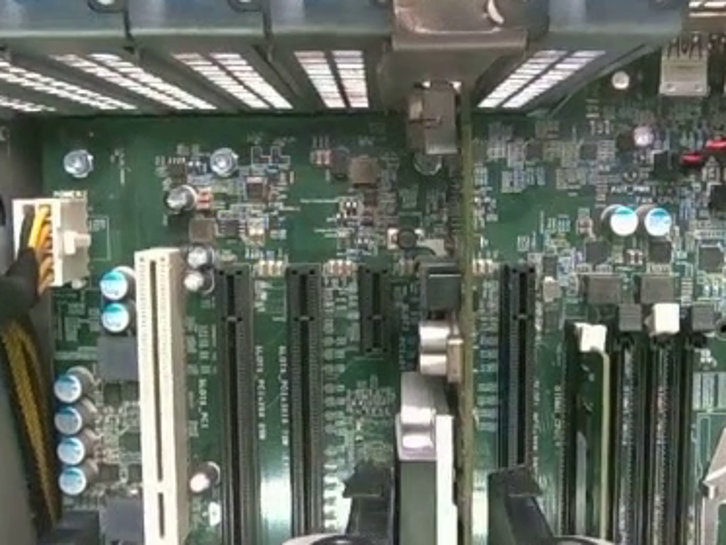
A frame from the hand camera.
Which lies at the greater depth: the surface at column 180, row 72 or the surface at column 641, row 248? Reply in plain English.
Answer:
Comparing the surface at column 180, row 72 with the surface at column 641, row 248, the object at greater depth is the surface at column 641, row 248.
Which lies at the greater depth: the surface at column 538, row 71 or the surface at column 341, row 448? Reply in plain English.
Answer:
Comparing the surface at column 538, row 71 with the surface at column 341, row 448, the object at greater depth is the surface at column 341, row 448.
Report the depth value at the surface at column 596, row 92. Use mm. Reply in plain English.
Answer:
The z-distance from the camera to the surface at column 596, row 92 is 219 mm.
